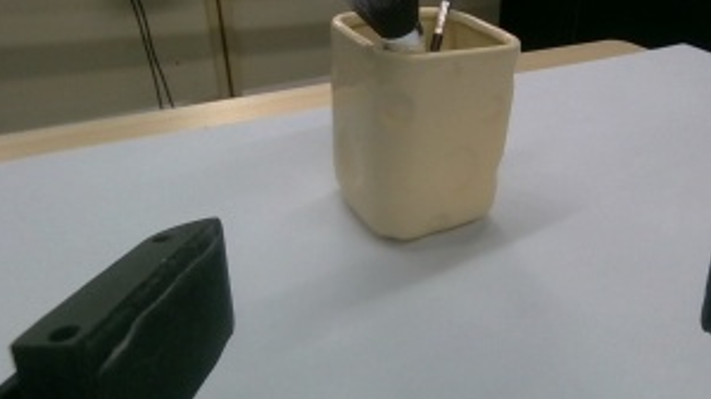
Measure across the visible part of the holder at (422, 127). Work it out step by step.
True size ≈ 9.4 cm
Opposite edges: (334, 124), (505, 124)
Apparent size = 505 - 334 = 171 px
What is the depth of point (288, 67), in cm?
155.9
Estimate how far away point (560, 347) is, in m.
0.237
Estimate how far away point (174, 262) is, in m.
0.078
